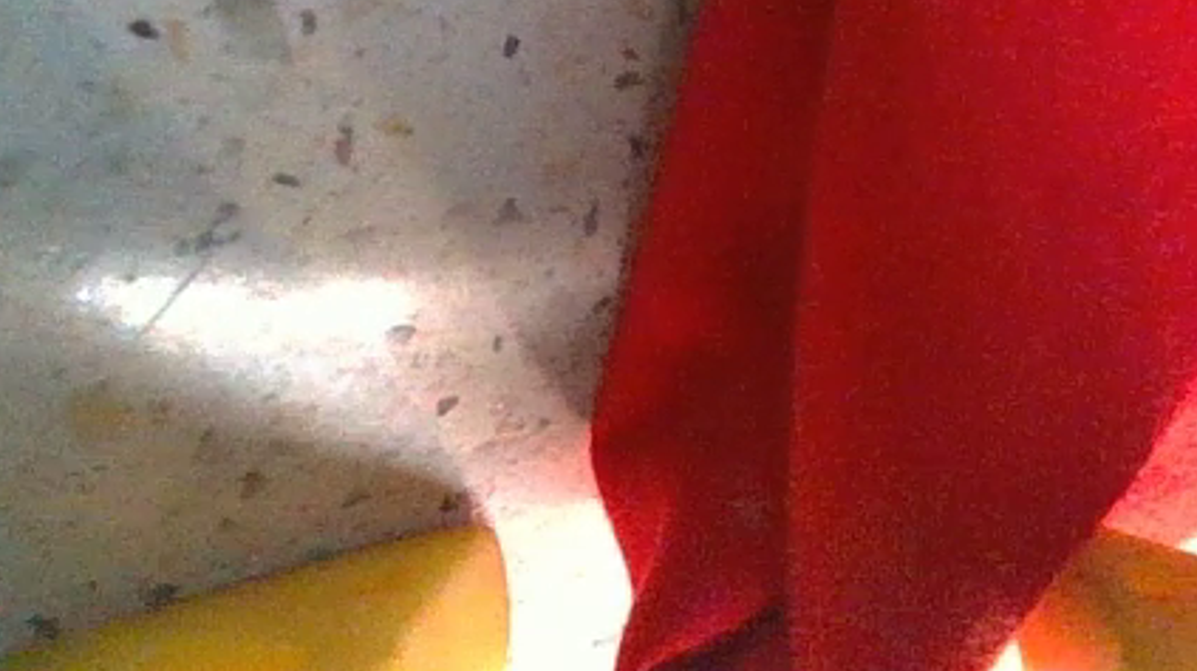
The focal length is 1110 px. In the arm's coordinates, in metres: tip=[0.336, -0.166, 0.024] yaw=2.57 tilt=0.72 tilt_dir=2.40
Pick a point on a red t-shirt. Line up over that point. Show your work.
Red t-shirt: at (1170, 66)
Going straight down, the gripper lands at: (759, 578)
Offset right in the image ≈ 0.035 m
Offset up in the image ≈ 0.039 m
Image right, in the arm's axes = (cos(yaw), sin(yaw)) = (cos(2.57), sin(2.57)) = (-0.841, 0.541)
Image up, in the arm's axes = (-sin(yaw), cos(yaw)) = (-0.541, -0.841)
Move = offset right · image right + offset up · image up = 0.035 · (-0.841, 0.541) + 0.039 · (-0.541, -0.841) = (-0.051, -0.014) m
New position = tip + move = (0.336, -0.166) + (-0.051, -0.014) = (0.285, -0.180) m
Distance to move = √((-0.051)² + (-0.014)²) = 0.053 m
Lined up already (within 0.02 m)? 0.053 ≥ 0.02, so no
